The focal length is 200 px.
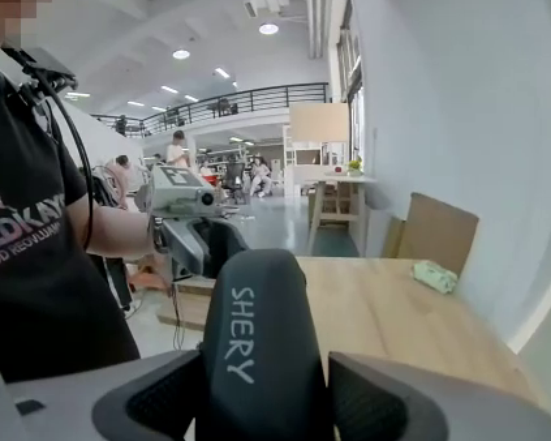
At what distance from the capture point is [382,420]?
0.048m

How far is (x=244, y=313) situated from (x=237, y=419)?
5.5 cm

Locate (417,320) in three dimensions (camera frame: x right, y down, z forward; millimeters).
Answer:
(416, 267, 451)

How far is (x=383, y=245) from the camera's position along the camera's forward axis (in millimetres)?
1433

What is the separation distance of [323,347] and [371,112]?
2.318 m

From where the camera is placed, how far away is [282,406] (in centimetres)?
6.8

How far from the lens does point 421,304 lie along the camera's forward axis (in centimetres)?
50.8

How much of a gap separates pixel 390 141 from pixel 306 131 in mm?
1775

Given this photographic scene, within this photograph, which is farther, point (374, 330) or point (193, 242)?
point (374, 330)

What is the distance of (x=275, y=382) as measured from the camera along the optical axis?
0.250ft

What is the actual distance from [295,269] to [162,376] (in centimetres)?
9.7

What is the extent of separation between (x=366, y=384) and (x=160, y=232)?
24.3cm

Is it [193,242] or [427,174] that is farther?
[427,174]

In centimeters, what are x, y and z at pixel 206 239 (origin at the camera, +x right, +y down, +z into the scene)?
(-9.0, 2.3, 24.6)

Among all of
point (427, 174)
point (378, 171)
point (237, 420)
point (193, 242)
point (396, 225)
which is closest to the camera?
point (237, 420)

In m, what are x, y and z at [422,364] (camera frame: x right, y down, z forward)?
(0.348, 0.310, 0.317)

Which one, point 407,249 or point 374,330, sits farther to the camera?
point 407,249

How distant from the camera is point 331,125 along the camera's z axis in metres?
2.984

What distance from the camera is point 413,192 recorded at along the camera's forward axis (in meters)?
1.116

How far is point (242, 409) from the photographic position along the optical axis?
0.215 feet

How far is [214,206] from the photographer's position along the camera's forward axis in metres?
0.270

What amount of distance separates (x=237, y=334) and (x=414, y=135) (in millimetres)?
1504

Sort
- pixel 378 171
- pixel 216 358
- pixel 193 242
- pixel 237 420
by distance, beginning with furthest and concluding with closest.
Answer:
1. pixel 378 171
2. pixel 193 242
3. pixel 216 358
4. pixel 237 420
